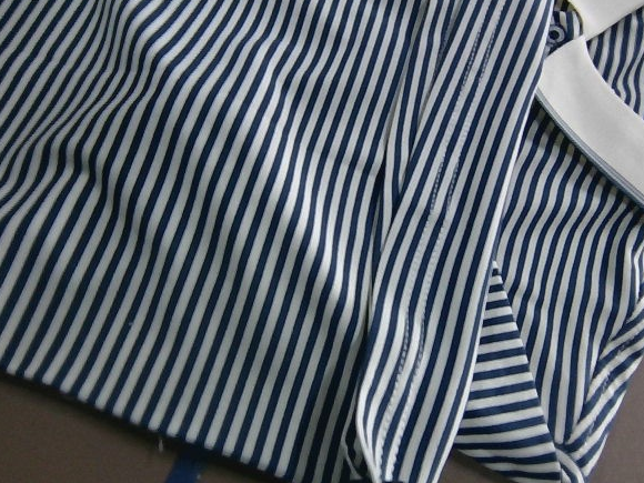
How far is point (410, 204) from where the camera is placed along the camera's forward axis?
0.200m

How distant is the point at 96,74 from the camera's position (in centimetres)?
20.4

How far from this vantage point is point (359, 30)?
229 mm

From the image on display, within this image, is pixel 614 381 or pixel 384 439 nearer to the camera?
pixel 384 439

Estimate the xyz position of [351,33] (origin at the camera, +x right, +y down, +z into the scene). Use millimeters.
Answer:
(13, -93, 228)

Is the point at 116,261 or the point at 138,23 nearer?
the point at 116,261

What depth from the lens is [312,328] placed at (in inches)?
7.23

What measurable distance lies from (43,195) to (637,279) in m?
0.236

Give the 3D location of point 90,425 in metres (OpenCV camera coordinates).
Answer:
(-0.076, 0.061, 0.171)

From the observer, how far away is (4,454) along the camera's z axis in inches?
6.48

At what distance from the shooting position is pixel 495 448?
0.609ft

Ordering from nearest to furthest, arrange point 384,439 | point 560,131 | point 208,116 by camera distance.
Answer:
point 384,439 < point 208,116 < point 560,131

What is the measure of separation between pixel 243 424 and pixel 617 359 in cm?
15.2

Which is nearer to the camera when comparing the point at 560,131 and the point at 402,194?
the point at 402,194

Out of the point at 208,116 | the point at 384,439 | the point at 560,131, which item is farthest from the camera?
the point at 560,131

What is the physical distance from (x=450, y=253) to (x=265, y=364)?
8.0cm

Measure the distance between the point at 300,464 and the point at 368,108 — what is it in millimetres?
142

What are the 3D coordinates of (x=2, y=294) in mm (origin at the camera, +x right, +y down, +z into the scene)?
(-106, 18, 172)

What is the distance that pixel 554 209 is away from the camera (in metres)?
0.220

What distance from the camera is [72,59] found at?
20.7cm

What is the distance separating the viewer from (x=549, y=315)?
21.0cm

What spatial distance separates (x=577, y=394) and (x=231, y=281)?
0.459 feet

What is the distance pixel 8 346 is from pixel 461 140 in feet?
0.598
